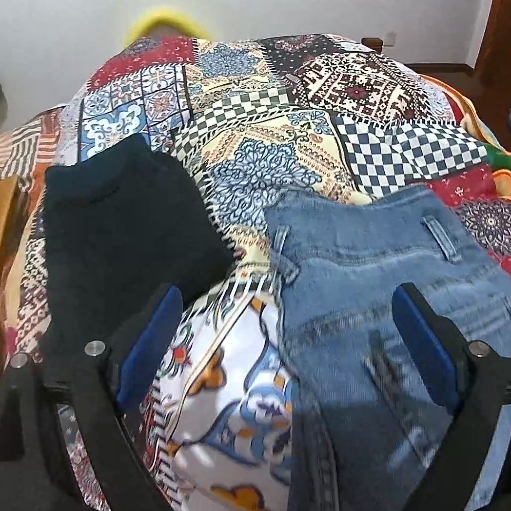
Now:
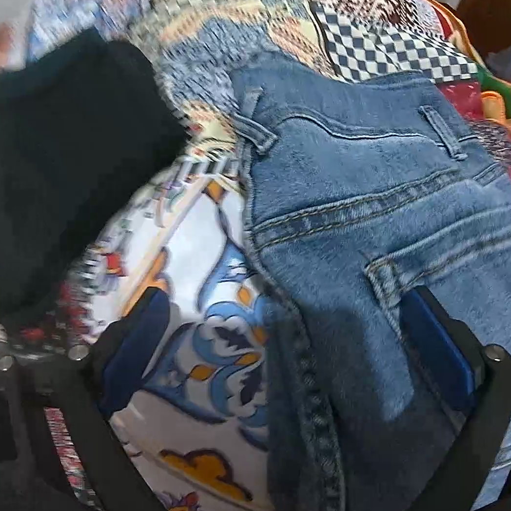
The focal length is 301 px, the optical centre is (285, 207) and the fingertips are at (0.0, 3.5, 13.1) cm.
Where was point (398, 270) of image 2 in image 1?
[389, 358]
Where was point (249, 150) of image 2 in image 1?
[280, 279]
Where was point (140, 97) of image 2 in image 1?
[188, 211]
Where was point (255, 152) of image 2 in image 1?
[283, 282]
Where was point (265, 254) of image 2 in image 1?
[291, 355]
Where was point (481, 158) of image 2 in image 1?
[475, 256]
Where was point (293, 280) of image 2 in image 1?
[311, 371]
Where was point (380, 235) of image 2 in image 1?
[373, 336]
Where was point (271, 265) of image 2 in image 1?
[295, 362]
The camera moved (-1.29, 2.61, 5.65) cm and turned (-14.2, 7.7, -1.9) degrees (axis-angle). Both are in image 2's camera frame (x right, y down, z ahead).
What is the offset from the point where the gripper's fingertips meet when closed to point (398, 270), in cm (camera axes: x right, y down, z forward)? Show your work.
In image 1: (389, 358)
Lens distortion: too large to triangulate
Depth by eye ≈ 11.6 cm
Right of the camera ≈ 4.7 cm
Down from the camera ≈ 2.6 cm
Offset = (right, down, depth) − fingertips = (4.7, 2.6, 11.6) − (0.0, 3.5, 13.1) = (4.7, -0.9, -1.5) cm
Would closing now pinch that exact spot? maybe
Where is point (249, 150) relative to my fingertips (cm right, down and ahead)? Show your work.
In image 1: (280, 279)
Lens distortion: small
With the camera's turn undone = (280, 279) rotated by (14.2, -7.7, 1.9) degrees = (239, 202)
Disparity in y = 202 − 150 = 52 px
Pixels from centre = 202 − 207 = -5 px
Depth = (focal length × move down − pixels from centre × move ahead) / disparity = (301 × 2.61 − (-5) × 5.65) / 52 = (785.61 − (-28.25)) / 52 = 813.86 / 52 = 15.7 cm
Right of the camera = (x − centre x) × depth / focal length = (249 − 285) × 15.7 / 301 = -1.9 cm
Down from the camera = (y − centre y) × depth / focal length = (150 − 207) × 15.7 / 301 = -3.0 cm
Offset = (right, down, depth) − fingertips = (-1.9, -3.0, 15.7) − (0.0, 3.5, 13.1) = (-1.9, -6.5, 2.6) cm
Would closing now pinch that exact spot? no
